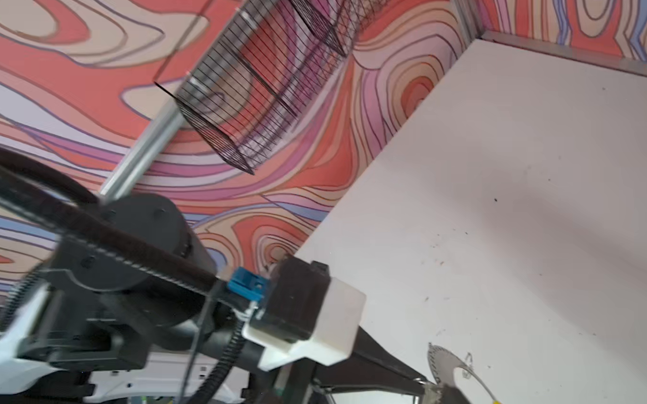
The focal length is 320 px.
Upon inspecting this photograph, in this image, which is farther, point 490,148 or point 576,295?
point 490,148

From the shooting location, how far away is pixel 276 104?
0.666m

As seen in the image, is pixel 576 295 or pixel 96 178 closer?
pixel 576 295

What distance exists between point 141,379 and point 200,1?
1.719ft

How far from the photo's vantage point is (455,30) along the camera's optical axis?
75.6 centimetres

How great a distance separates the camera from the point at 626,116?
1.472 ft

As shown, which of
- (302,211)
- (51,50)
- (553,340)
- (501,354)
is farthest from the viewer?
(302,211)

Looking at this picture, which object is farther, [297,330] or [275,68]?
[275,68]

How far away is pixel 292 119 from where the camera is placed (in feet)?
2.289

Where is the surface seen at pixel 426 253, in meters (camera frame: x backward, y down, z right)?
(-0.563, 0.089, 0.189)

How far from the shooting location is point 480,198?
21.33 inches

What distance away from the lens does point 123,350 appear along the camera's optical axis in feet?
0.768

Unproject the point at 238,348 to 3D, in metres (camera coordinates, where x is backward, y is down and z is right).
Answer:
(-0.195, 0.084, -0.050)

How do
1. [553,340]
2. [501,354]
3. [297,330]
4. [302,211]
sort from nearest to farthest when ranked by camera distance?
[297,330] → [553,340] → [501,354] → [302,211]

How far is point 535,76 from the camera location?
584mm

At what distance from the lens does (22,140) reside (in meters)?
0.536

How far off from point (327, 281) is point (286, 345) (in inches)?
1.31

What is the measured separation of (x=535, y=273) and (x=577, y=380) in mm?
135

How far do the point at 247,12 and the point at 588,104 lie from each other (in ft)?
1.881

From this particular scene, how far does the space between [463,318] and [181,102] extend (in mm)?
559

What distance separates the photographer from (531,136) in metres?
0.533

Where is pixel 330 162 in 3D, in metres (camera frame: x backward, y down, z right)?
(-0.781, -0.086, 0.020)

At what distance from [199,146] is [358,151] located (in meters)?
0.357
